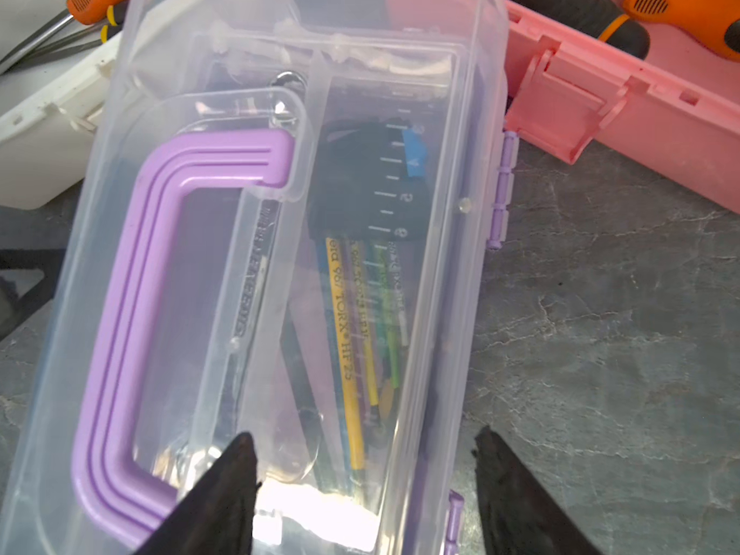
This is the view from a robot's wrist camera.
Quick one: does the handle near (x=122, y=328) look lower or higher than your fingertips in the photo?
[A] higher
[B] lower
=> A
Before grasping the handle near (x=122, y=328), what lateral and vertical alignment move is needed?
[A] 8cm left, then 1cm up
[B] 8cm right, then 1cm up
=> A
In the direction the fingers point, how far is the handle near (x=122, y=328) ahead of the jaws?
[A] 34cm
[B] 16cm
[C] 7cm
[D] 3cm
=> D
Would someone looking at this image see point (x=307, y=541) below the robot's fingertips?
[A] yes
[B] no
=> A
